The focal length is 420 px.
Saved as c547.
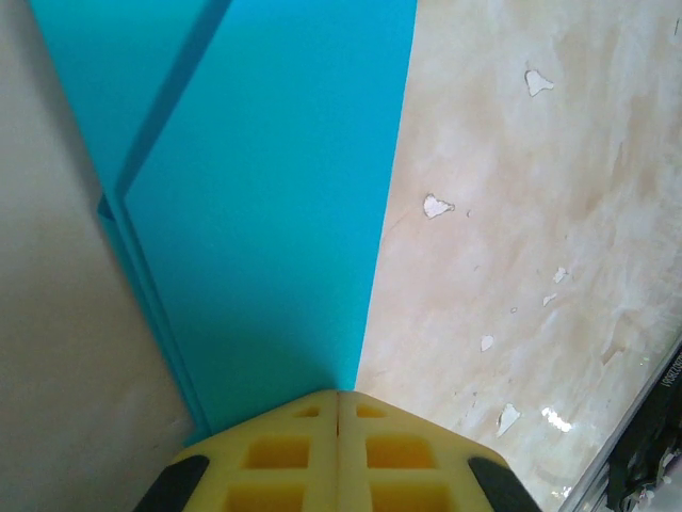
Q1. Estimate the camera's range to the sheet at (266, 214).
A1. 7.0 cm

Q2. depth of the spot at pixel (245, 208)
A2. 6.8 cm

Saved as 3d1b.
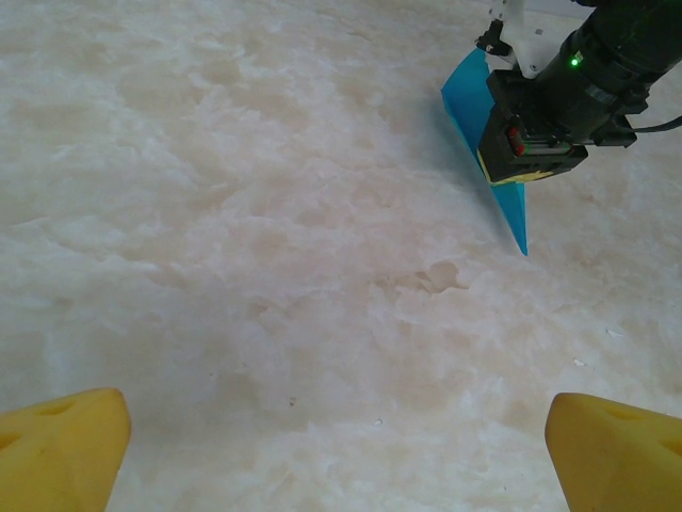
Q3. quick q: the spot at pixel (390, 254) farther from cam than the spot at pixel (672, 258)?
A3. No

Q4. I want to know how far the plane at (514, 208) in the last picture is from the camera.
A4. 36.2 cm

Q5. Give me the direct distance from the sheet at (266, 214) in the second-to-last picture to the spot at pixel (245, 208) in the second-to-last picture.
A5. 0.4 cm

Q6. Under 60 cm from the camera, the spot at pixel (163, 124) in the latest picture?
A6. Yes

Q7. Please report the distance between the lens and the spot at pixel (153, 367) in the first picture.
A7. 6.8 cm

